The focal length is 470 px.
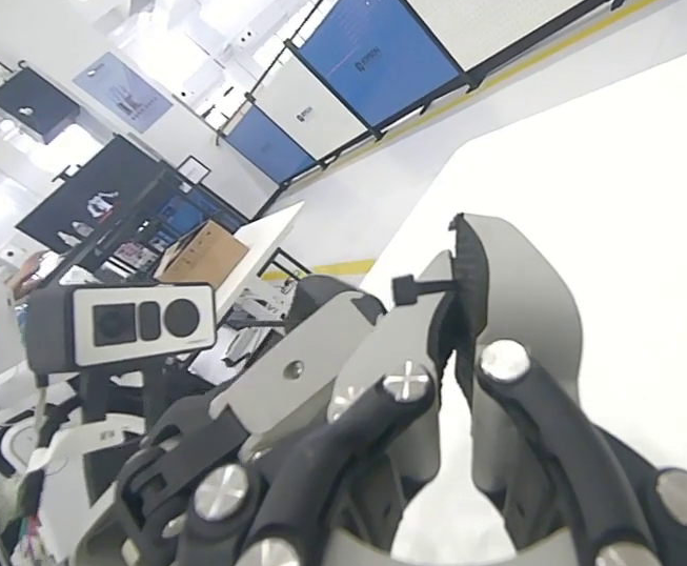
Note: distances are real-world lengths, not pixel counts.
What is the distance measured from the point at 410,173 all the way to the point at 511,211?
2.59 m

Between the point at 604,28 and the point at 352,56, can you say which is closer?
the point at 604,28

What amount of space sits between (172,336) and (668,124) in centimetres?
38.9

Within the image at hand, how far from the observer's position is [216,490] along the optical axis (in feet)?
0.27

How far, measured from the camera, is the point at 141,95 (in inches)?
181.73

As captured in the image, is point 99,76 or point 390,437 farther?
point 99,76

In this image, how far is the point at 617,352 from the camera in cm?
26.0

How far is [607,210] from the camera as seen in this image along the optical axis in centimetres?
33.7

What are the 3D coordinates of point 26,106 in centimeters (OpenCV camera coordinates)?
(-220.7, -134.7, 432.3)

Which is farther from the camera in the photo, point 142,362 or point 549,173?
point 549,173

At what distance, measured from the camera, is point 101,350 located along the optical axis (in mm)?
235

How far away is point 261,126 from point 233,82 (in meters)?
0.98

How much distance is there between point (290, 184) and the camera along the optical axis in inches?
211.46

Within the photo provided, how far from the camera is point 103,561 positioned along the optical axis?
0.596 ft

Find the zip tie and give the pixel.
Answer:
[417,286]

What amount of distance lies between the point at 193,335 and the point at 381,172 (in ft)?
10.92

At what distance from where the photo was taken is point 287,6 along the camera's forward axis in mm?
5274

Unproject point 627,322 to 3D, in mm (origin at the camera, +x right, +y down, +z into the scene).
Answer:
(180, 27, 265)
